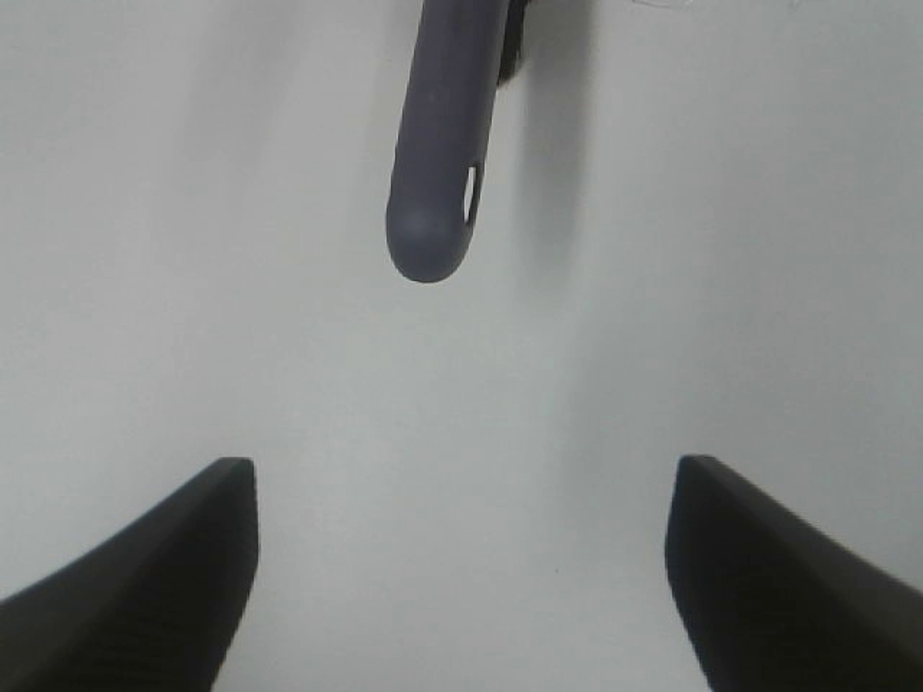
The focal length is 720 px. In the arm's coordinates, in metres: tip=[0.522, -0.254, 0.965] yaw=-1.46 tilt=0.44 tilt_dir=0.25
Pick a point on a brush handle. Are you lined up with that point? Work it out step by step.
Brush handle: at (443, 136)
Where the gripper would land: (482, 421)
Gap right in the image ≈ -0.010 m
Gap up in the image ≈ 0.098 m
Image right, in the arm's axes = (cos(yaw), sin(yaw)) = (cos(-1.46), sin(-1.46)) = (0.111, -0.994)
Image up, in the arm's axes = (-sin(yaw), cos(yaw)) = (0.994, 0.111)
Move = gap right * image right + gap up * image up = -0.010 * (0.111, -0.994) + 0.098 * (0.994, 0.111) = (0.096, 0.021) m
New position = tip + move = (0.522, -0.254) + (0.096, 0.021) = (0.618, -0.233) m
Distance to move = sqrt(0.096^2 + 0.021^2) = 0.098 m
Lined up (within 0.02 m)? 0.098 >= 0.02, so no
